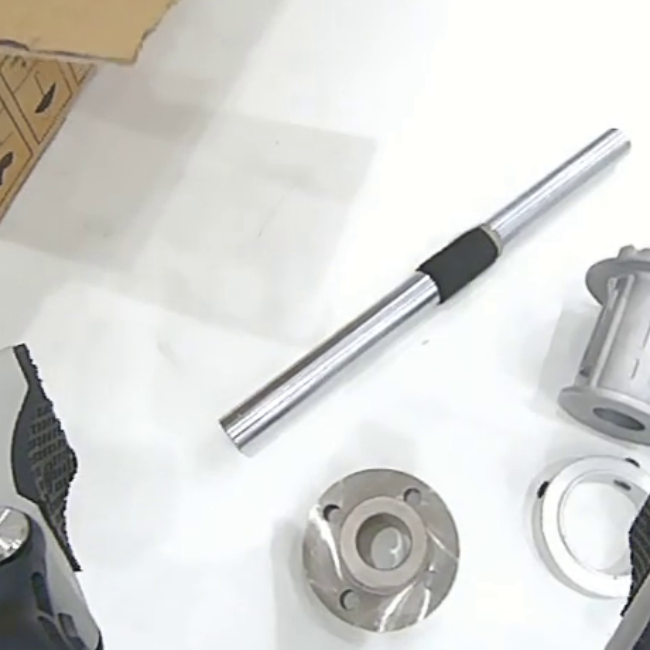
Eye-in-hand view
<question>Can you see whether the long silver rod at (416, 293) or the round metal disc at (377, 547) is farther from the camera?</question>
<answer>The long silver rod sits farther back.</answer>
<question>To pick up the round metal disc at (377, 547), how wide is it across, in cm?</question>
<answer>That'd be about 5.5 centimeters.</answer>
